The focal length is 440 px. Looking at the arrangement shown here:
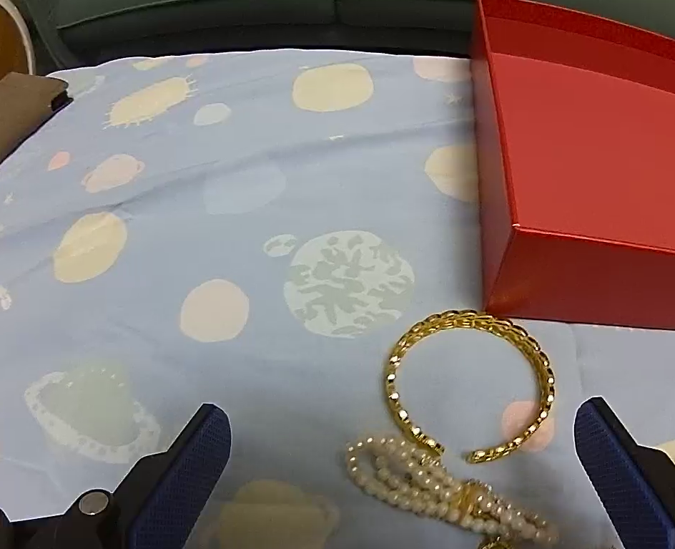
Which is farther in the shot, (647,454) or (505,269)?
(505,269)

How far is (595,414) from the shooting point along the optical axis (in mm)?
91

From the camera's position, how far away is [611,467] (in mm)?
80

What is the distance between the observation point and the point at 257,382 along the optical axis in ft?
0.51

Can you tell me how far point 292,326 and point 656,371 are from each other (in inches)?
5.72

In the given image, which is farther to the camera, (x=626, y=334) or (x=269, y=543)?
(x=626, y=334)

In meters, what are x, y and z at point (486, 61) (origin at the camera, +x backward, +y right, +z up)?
(-0.193, 0.070, 0.107)

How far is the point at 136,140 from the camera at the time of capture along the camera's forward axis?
0.26 metres

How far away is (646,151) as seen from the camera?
220 mm

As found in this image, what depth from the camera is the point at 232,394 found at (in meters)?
0.15

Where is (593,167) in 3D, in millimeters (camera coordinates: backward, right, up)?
(-210, 139, 61)

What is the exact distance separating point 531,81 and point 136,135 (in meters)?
0.27

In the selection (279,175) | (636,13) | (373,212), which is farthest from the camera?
(636,13)

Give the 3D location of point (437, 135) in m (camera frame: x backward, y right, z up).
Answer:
(-0.231, 0.053, 0.076)

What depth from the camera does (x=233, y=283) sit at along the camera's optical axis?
0.594ft

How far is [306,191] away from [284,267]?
0.04m

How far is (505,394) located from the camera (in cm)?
14.2

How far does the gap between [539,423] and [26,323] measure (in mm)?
227

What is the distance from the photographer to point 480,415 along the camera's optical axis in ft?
0.46

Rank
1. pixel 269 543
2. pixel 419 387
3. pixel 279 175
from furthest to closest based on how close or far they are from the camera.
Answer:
pixel 279 175 > pixel 419 387 > pixel 269 543

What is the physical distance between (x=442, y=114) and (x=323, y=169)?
0.275 ft

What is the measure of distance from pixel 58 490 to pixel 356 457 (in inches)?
4.59

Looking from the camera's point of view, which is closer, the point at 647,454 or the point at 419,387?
the point at 647,454
